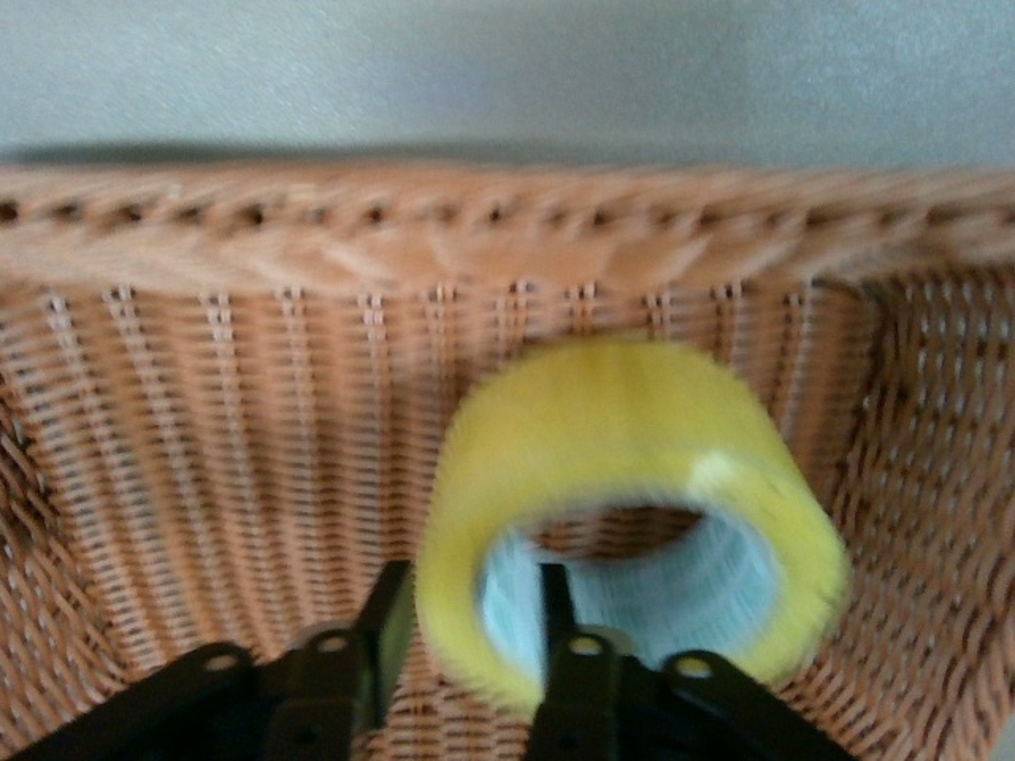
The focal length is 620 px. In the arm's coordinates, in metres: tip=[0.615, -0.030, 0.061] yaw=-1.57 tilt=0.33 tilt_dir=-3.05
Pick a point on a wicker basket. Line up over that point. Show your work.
Wicker basket: at (245, 349)
Spot straight below the gripper: (473, 619)
Gap right in the image ≈ -0.068 m
Gap up in the image ≈ 0.060 m
Image right, in the arm's axes = (cos(yaw), sin(yaw)) = (cos(-1.57), sin(-1.57)) = (0.001, -1.000)
Image up, in the arm's axes = (-sin(yaw), cos(yaw)) = (1.000, 0.001)
Move = gap right × image right + gap up × image up = -0.068 × (0.001, -1.000) + 0.060 × (1.000, 0.001) = (0.060, 0.068) m
Target = tip + move = (0.615, -0.030) + (0.060, 0.068) = (0.675, 0.038) m
Length of the move = √(0.060² + 0.068²) = 0.091 m
Lined up already (within 0.02 m)? 0.091 ≥ 0.02, so no
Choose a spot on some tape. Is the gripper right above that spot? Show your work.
Tape: at (593, 424)
Spot straight below the gripper: (473, 619)
Gap right in the image ≈ 0.032 m
Gap up in the image ≈ 0.052 m
Image right, in the arm's axes = (cos(yaw), sin(yaw)) = (cos(-1.57), sin(-1.57)) = (0.001, -1.000)
Image up, in the arm's axes = (-sin(yaw), cos(yaw)) = (1.000, 0.001)
Move = gap right × image right + gap up × image up = 0.032 × (0.001, -1.000) + 0.052 × (1.000, 0.001) = (0.052, -0.032) m
Target = tip + move = (0.615, -0.030) + (0.052, -0.032) = (0.667, -0.062) m
Length of the move = √(0.052² + (-0.032)²) = 0.061 m
Lined up (within 0.02 m)? 0.061 ≥ 0.02, so no
